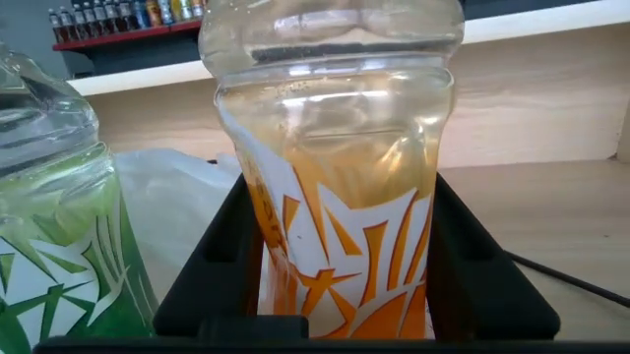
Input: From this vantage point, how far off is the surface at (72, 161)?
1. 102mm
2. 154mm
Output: 1
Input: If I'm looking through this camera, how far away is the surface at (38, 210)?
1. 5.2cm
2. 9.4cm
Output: 2
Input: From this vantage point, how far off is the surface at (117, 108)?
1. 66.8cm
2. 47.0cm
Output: 2
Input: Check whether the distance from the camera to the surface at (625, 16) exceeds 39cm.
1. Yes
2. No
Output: 2
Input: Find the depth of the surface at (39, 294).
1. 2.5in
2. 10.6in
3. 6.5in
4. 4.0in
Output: 4
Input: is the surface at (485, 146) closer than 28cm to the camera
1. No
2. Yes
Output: 1
